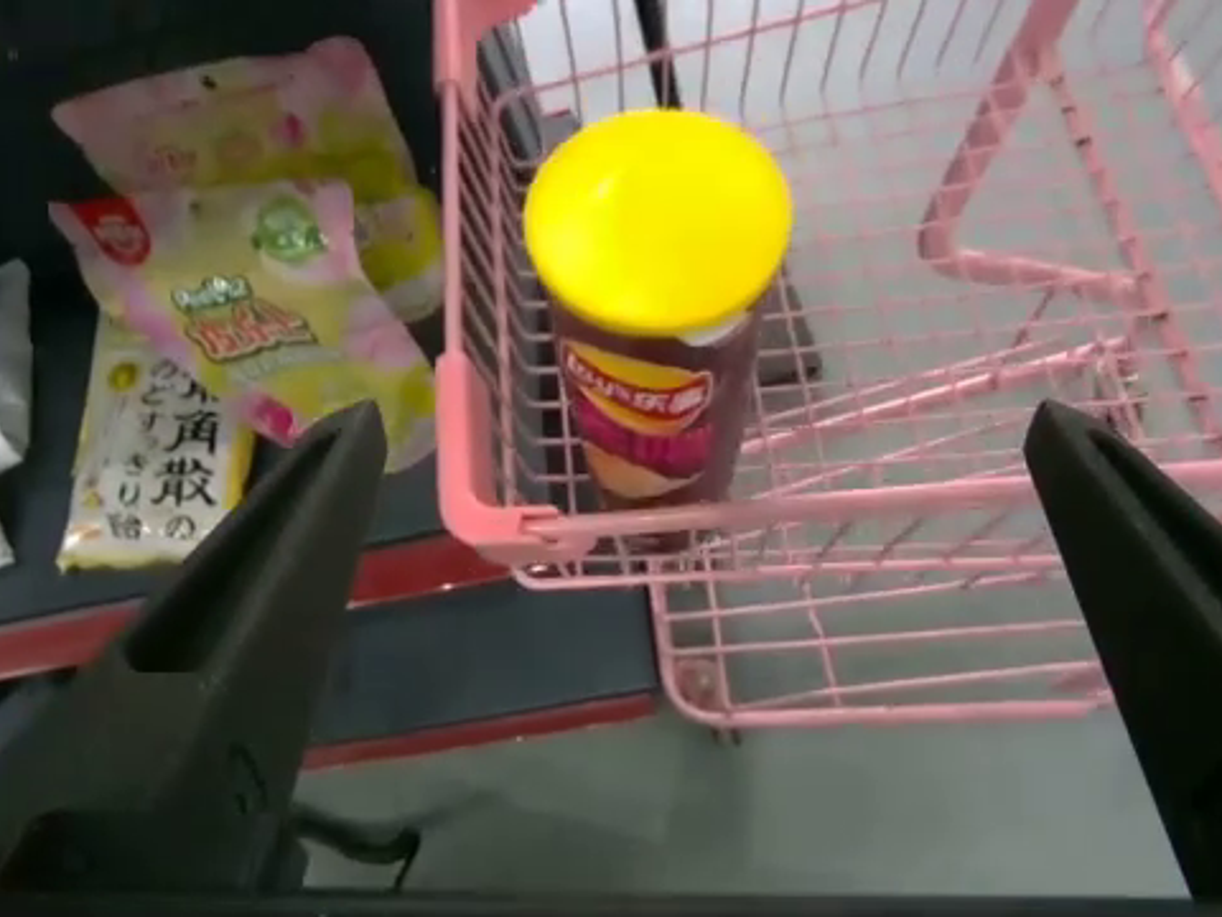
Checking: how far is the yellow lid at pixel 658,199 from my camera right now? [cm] The distance from the camera to the yellow lid at pixel 658,199 is 22.0 centimetres.
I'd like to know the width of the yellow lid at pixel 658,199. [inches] From the image, the width of the yellow lid at pixel 658,199 is estimated at 2.7 inches.
